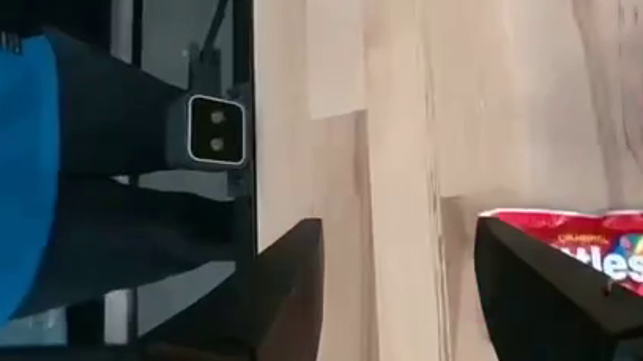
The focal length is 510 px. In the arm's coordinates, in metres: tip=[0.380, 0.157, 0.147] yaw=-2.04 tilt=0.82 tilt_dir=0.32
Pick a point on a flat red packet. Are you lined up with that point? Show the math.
Flat red packet: pixel (620, 256)
Where the gripper would land, going straight down: (585, 242)
Gap right in the image ≈ 0.013 m
Gap up in the image ≈ -0.006 m
Image right, in the arm's axes = (cos(yaw), sin(yaw)) = (cos(-2.04), sin(-2.04)) = (-0.452, -0.892)
Image up, in the arm's axes = (-sin(yaw), cos(yaw)) = (0.892, -0.452)
Move = gap right × image right + gap up × image up = 0.013 × (-0.452, -0.892) + (-0.006) × (0.892, -0.452) = (-0.011, -0.009) m
New position = tip + move = (0.380, 0.157) + (-0.011, -0.009) = (0.369, 0.148) m
Length of the move = √((-0.011)² + (-0.009)²) = 0.014 m
Lined up (within 0.02 m)? 0.014 < 0.02, so yes
